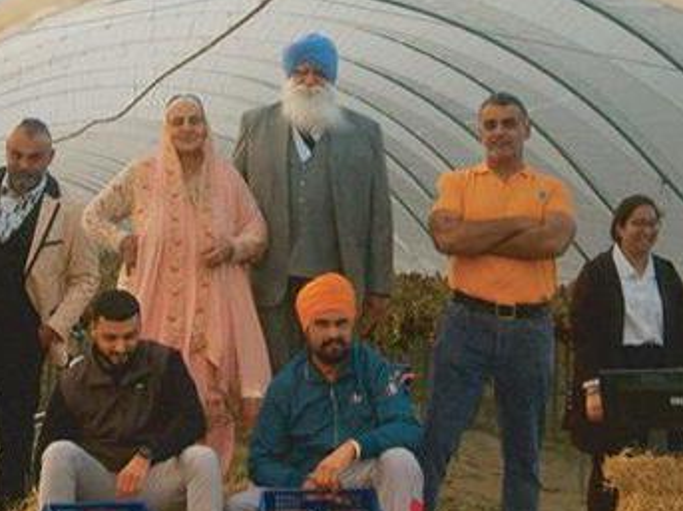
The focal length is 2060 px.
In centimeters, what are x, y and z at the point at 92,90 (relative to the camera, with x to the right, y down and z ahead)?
(-160, -106, 1324)

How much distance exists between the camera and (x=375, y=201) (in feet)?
21.9

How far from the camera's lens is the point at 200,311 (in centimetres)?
663

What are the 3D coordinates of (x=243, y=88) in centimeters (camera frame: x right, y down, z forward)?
(-63, -108, 1330)

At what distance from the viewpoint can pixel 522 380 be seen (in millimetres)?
6462

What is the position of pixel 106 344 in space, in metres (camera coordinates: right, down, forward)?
(-0.68, 0.26, 5.98)

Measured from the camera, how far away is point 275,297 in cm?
679

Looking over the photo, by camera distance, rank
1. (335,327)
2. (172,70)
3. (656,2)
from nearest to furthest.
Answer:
1. (335,327)
2. (656,2)
3. (172,70)

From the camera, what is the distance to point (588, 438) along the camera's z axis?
6808 mm

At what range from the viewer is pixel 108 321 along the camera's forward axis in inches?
235

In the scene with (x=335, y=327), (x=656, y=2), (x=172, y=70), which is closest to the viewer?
(x=335, y=327)

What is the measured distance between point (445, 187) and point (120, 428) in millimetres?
1311

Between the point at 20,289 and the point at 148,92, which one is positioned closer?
the point at 20,289

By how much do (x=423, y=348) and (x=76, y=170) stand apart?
16.9ft

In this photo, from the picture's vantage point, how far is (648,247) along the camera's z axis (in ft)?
22.8

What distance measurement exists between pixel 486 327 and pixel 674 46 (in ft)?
14.6

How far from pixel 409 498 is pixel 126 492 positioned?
816 mm

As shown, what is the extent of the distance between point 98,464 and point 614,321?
186 cm

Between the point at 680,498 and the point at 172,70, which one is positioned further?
the point at 172,70

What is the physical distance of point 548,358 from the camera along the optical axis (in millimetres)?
6522

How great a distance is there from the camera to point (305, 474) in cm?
613

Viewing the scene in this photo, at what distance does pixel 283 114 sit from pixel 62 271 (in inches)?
35.1

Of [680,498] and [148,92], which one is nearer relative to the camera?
[680,498]
